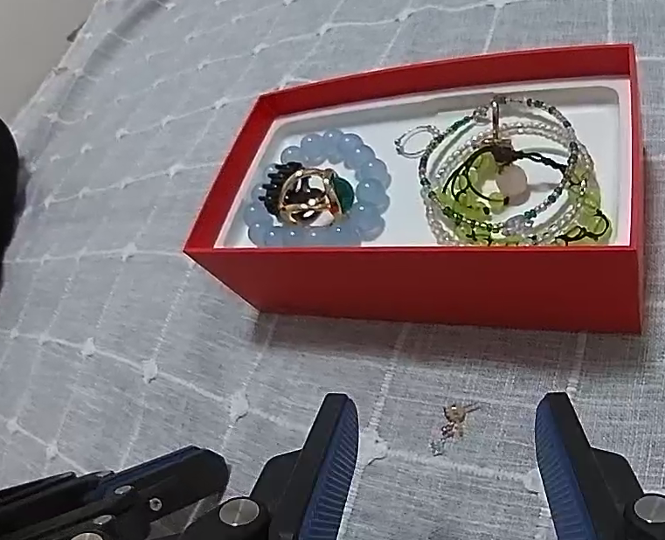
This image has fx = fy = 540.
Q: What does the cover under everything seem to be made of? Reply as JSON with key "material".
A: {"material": "fabric"}
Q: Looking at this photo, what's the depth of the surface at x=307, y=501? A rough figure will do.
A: approx. 9 centimetres
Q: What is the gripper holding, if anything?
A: Nothing, it's empty
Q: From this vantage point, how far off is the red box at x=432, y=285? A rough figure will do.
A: approx. 18 centimetres
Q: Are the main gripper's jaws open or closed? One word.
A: Open
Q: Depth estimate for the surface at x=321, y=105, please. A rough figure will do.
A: approx. 25 centimetres
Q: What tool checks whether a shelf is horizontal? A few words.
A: A spirit level
